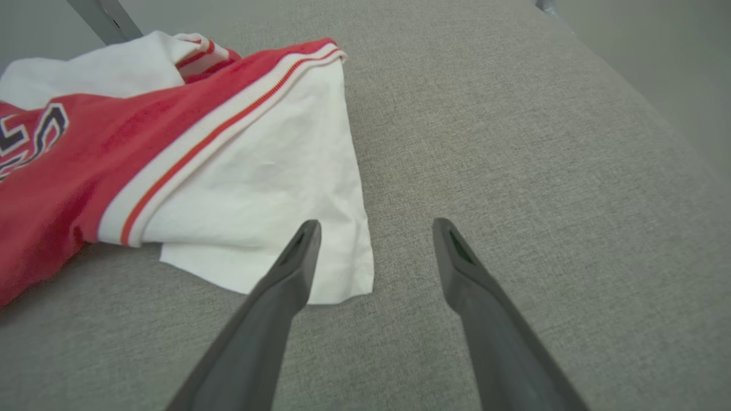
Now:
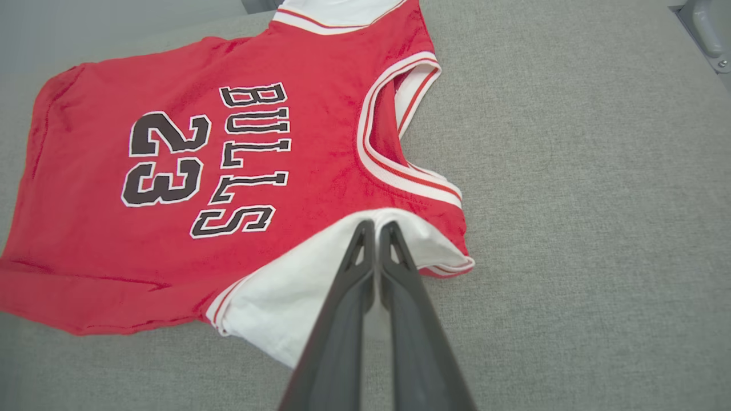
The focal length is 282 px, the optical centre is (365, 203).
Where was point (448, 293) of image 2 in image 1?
hidden
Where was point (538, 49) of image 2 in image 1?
[373, 22]
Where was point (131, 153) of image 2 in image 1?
out of view
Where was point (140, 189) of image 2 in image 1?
out of view
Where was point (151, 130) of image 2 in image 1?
out of view
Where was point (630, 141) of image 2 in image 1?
[476, 78]
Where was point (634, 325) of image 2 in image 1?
[529, 268]
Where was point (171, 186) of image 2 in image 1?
out of view
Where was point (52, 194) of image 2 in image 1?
out of view
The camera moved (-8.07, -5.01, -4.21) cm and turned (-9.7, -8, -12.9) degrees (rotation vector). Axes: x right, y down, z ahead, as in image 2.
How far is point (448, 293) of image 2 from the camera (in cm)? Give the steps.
Match in image 1: hidden, so can't triangulate
Depth: about 19.1 cm
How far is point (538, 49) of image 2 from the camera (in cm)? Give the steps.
Match in image 1: (373, 22)
Lens distortion: small
With the camera's turn undone = (373, 22) rotated by (9.7, 8, 12.9) degrees = (470, -48)
Parallax in y = -48 - 49 = -97 px
Pixels from centre = -48 - 203 = -251 px
Depth = (focal length * move down - pixels from centre * move ahead) / parallax = (282 * (-5.01) - (-251) * (-4.21)) / (-97) = (-1412.82 - 1056.71) / (-97) = -2469.53 / (-97) = 25.5 cm
